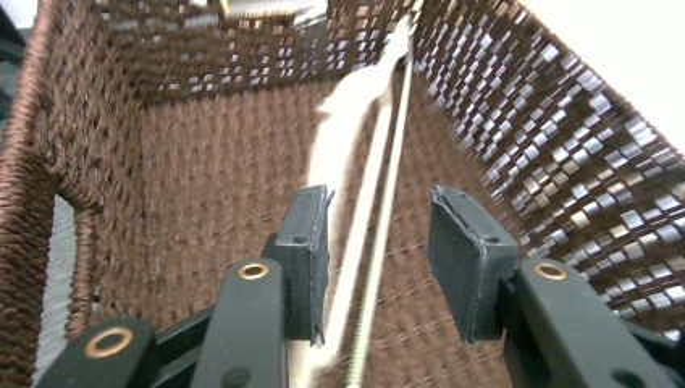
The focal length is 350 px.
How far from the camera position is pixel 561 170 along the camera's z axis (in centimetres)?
21.2

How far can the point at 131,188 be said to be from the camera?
0.740 feet

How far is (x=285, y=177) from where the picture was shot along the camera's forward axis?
268 mm

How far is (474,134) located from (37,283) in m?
0.282

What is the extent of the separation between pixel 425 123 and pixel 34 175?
0.267 m

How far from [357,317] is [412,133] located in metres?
0.164

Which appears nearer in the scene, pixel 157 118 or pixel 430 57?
pixel 157 118

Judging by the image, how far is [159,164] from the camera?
26.3 centimetres

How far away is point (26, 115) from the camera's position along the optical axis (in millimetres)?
135

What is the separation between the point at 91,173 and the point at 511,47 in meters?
0.257

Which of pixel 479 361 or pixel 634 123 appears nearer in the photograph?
pixel 634 123

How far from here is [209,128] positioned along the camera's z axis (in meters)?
0.286

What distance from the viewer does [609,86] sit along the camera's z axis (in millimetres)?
173

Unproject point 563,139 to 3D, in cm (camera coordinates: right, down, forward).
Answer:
(13.0, -3.2, 20.5)

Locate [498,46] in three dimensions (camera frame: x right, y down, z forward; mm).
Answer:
(105, -100, 237)

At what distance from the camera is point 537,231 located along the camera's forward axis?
243mm

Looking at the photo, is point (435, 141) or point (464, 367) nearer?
point (464, 367)
